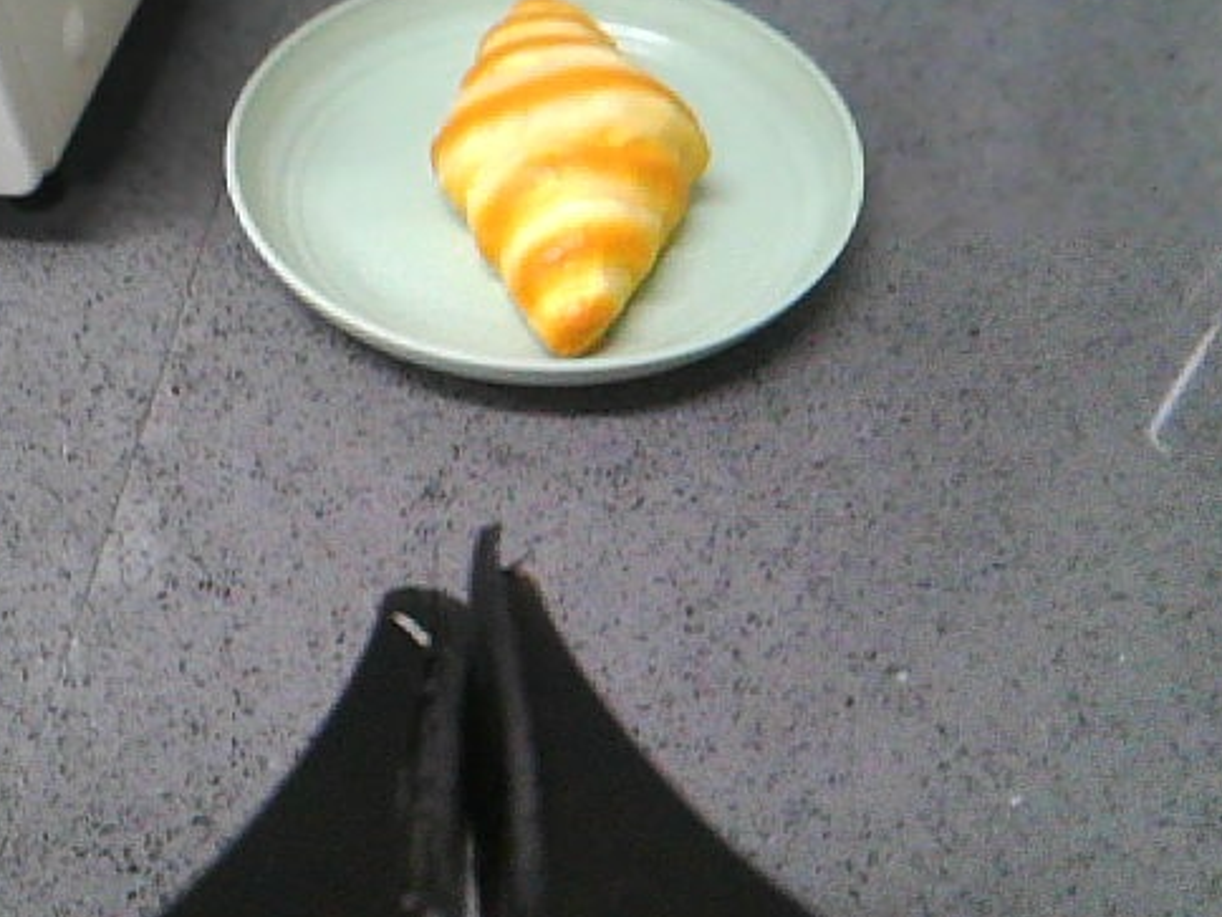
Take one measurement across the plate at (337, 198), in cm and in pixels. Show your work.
Real span ~ 19.1 cm
Edge pixels: (228, 174), (862, 174)
Apparent span = 862 - 228 = 634 px
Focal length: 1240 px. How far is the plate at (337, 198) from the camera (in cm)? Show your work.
Depth = focal length * real span / apparent span = 1240 * 19.1 / 634 = 37.4 cm
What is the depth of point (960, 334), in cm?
36.8
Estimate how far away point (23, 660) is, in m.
0.301
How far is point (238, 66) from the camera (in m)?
0.460
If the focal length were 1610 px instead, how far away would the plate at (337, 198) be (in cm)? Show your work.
Depth = focal length * real span / apparent span = 1610 * 19.1 / 634 = 48.5 cm
